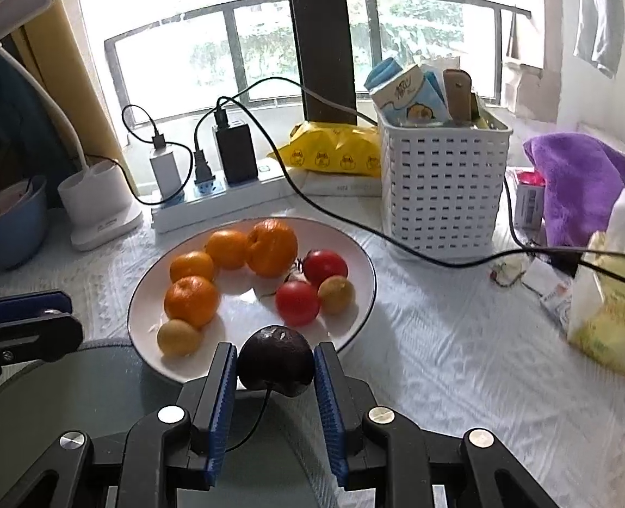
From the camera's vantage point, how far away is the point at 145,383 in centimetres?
19.6

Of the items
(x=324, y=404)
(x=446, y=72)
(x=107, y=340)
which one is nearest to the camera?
(x=324, y=404)

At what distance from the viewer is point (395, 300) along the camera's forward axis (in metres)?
0.24

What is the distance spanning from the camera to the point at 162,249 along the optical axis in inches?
12.84

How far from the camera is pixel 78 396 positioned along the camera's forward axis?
0.598ft

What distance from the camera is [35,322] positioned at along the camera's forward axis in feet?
0.33

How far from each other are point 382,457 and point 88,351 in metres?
0.25

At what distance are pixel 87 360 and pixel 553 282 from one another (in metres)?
0.38

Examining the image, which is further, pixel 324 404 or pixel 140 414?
pixel 140 414

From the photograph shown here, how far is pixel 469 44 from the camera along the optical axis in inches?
60.51

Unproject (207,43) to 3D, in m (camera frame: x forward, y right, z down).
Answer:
(1.491, -0.532, -1.148)

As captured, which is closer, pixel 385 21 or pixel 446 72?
pixel 446 72

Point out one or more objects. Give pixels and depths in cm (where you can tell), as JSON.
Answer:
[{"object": "white basket", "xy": [441, 191], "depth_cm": 23.5}, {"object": "grey-green round mat", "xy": [72, 425]}, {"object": "white plate", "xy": [363, 256], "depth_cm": 24.3}]

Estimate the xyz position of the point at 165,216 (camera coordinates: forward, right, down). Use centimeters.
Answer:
(34.4, -16.1, -4.2)

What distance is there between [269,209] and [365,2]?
167.6 cm

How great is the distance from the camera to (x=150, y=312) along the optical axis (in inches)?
8.88

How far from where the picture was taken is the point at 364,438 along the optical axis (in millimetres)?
75

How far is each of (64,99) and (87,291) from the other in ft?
0.83
